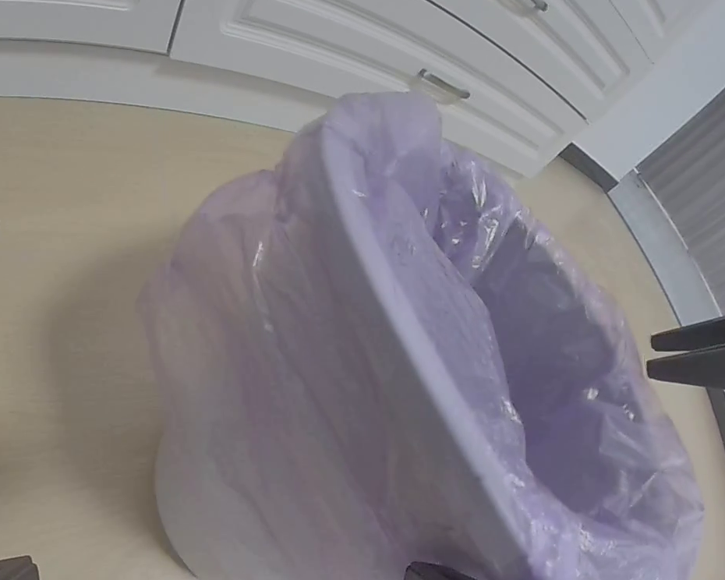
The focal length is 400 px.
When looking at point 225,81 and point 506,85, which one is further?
point 506,85

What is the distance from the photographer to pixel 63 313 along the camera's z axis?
0.268m

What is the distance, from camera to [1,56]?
0.314m

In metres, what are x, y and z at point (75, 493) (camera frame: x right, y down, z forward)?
(-0.189, 0.137, 0.202)

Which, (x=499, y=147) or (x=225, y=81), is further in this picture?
(x=499, y=147)

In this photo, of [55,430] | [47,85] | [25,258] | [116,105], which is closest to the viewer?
[55,430]

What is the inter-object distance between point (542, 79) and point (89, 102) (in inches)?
27.61

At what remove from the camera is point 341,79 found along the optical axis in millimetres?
561

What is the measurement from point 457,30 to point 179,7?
369 mm

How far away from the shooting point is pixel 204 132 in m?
0.512

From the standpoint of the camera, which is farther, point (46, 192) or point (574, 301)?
point (46, 192)

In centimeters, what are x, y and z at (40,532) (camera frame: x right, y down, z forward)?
(-20.2, 15.7, 17.3)

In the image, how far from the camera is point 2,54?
1.029ft

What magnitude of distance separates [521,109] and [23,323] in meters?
0.820

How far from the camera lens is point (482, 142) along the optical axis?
783 millimetres

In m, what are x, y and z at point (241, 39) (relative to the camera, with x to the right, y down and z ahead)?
(-0.124, -0.311, 0.451)

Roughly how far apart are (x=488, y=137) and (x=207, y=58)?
1.719 ft

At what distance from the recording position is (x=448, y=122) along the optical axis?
711 mm

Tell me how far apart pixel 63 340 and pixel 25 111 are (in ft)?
1.071

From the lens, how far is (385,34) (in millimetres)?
524

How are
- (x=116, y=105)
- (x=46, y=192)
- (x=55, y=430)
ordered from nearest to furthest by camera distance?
1. (x=55, y=430)
2. (x=46, y=192)
3. (x=116, y=105)

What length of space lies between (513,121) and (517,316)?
64.5 cm

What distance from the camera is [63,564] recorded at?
17.1 cm
